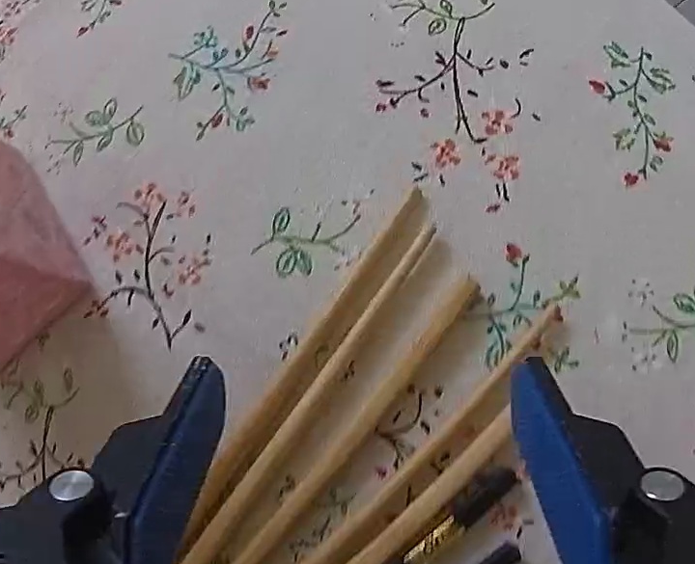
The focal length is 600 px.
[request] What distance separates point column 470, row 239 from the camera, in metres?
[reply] It's about 0.182 m away.
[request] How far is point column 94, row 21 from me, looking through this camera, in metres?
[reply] About 0.213 m from the camera.
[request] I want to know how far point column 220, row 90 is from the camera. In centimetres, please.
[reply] Maybe 20.0 cm.
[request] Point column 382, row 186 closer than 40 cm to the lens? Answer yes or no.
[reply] yes
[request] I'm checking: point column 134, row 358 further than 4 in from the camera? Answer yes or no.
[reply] yes
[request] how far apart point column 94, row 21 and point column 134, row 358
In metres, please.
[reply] Around 0.138 m, point to point.
